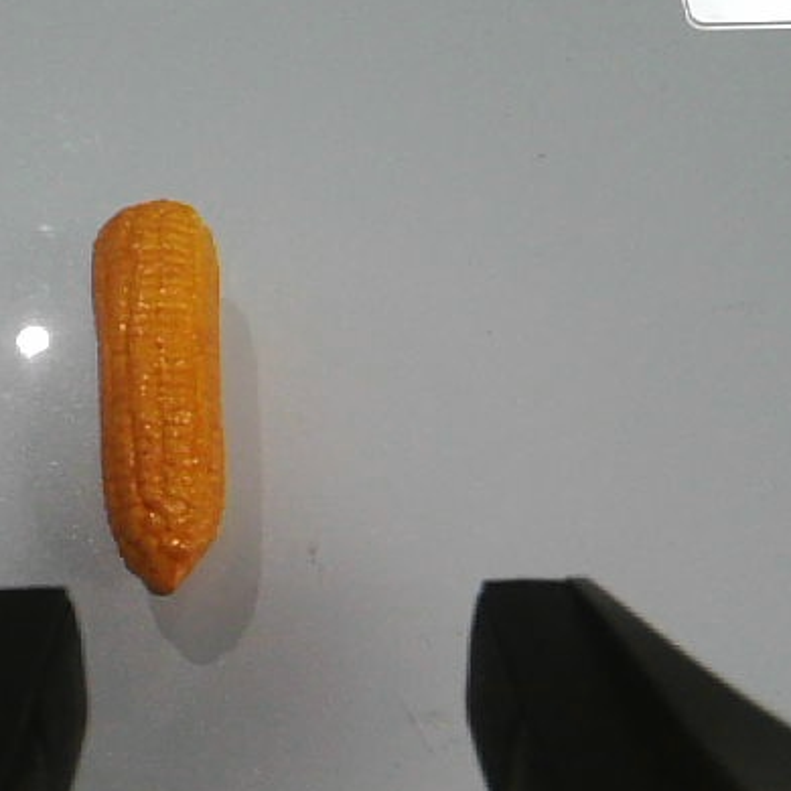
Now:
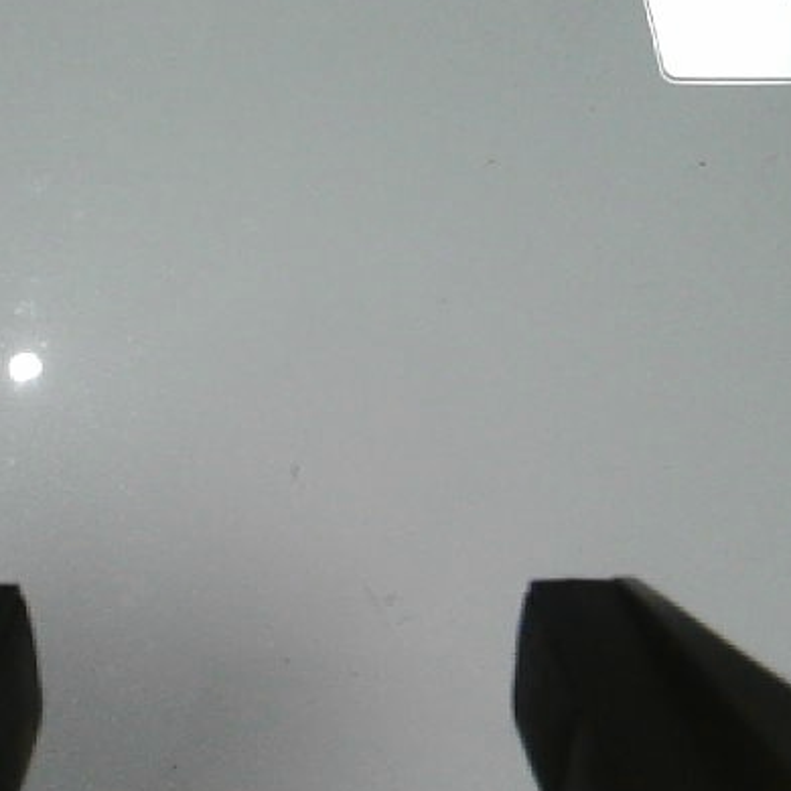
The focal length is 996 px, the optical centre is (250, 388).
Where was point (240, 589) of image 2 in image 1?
[247, 707]
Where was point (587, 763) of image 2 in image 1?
on the gripper
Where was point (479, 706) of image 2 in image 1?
out of view
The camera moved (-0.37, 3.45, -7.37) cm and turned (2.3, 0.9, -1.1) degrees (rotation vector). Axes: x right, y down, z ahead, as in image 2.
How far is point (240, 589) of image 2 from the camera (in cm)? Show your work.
In image 1: (247, 707)
Lens distortion: small
Without the rotation = (247, 707) rotated by (-2.3, -0.9, 1.1) degrees = (225, 751)
Parallax in y = 751 - 589 = 162 px
Pixels from centre = 751 - 388 = 363 px
Depth = (focal length * move down - pixels from centre * move ahead) / parallax = (996 * 3.45 - 363 * (-7.37)) / 162 = (3436.2 - (-2675.31)) / 162 = 6111.51 / 162 = 37.7 cm
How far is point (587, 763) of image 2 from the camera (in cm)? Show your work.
In image 1: it moves with the camera, so can't triangulate
Estimated depth ~ 9.0 cm
